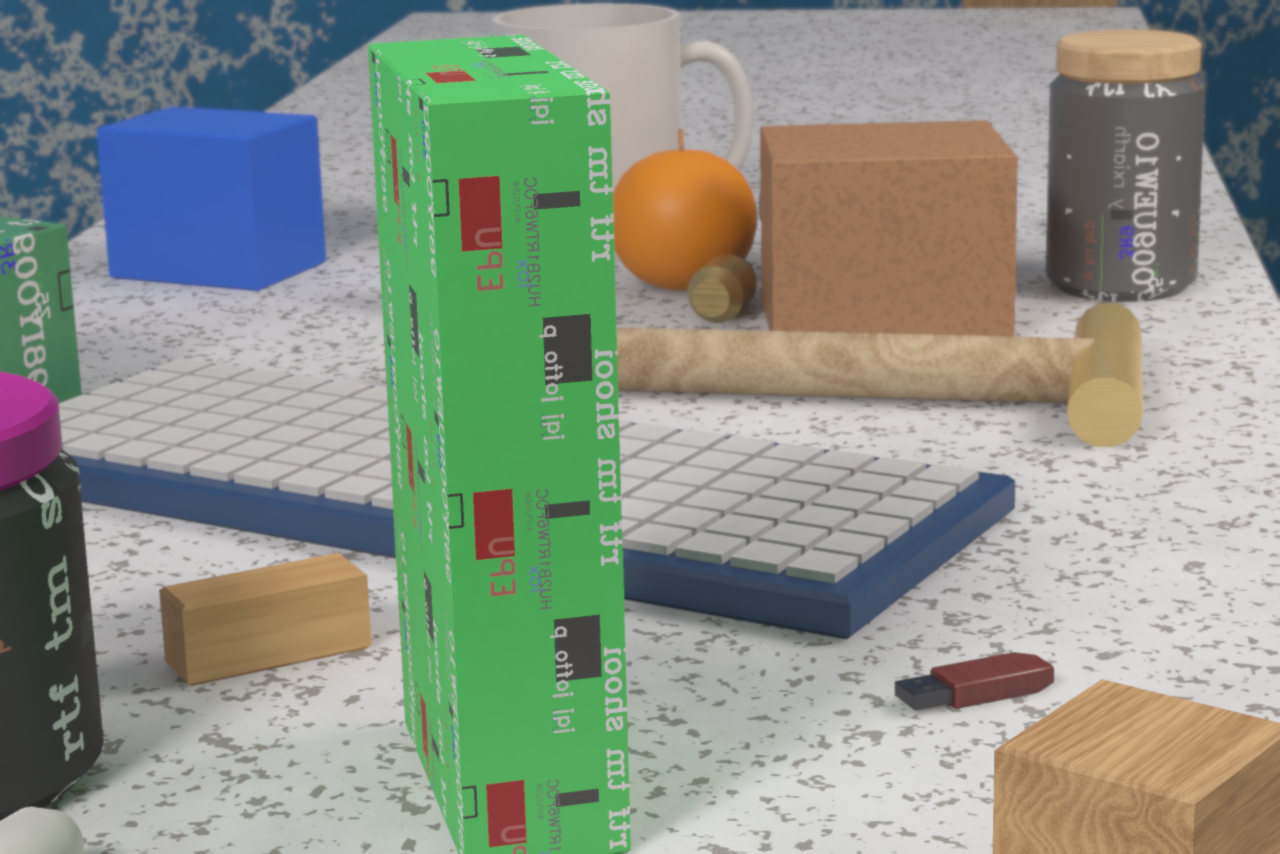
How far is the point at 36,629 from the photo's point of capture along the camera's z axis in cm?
63.6

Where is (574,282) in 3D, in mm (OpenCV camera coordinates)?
(-15, -33, 579)

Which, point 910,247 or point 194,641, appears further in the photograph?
point 910,247

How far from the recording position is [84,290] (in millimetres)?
1199

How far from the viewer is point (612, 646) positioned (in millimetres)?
606

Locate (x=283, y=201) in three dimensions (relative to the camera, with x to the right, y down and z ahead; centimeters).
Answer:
(-16.7, -10.6, 119.9)

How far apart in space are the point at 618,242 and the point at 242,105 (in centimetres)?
202.0

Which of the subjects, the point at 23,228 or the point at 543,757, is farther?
the point at 23,228

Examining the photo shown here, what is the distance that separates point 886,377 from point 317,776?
0.374 m

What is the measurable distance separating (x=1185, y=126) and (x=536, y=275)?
60.0cm

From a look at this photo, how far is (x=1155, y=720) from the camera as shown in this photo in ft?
1.877

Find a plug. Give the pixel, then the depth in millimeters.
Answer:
[722, 288], 1099 millimeters

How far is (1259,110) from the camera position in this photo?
3.834 metres

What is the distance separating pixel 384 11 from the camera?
315.0cm

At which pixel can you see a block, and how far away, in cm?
[212,197], 118.3 cm

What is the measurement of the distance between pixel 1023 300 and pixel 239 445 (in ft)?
1.307

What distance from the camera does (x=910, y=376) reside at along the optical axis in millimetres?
977

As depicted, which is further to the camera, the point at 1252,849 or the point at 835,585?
the point at 835,585

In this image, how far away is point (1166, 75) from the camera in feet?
3.607
